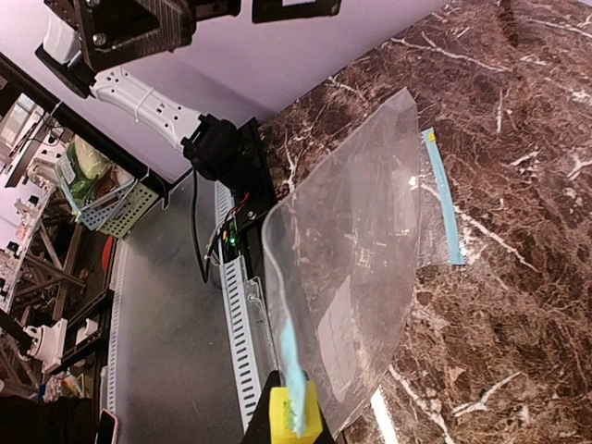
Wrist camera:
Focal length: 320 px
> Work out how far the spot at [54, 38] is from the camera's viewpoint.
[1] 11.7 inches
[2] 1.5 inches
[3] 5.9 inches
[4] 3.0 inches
1
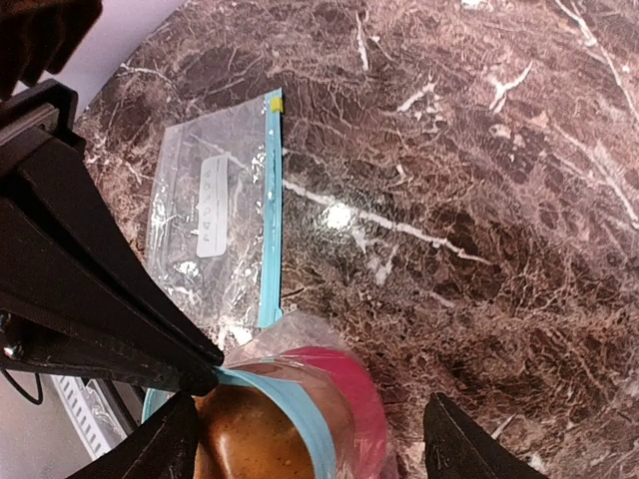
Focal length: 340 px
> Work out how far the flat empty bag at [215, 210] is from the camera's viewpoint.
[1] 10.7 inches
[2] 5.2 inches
1
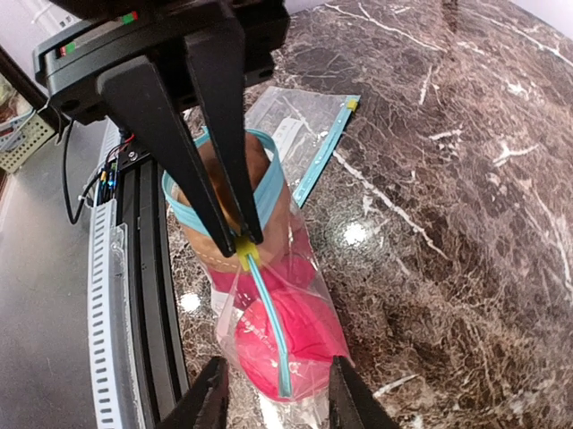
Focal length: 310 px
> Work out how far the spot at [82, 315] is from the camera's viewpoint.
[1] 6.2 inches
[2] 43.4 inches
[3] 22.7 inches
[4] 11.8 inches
4
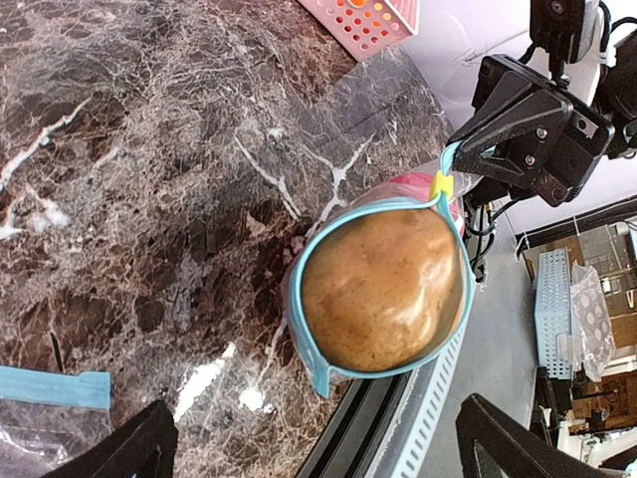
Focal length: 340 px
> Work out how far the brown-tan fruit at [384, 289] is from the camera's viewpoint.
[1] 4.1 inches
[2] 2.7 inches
1
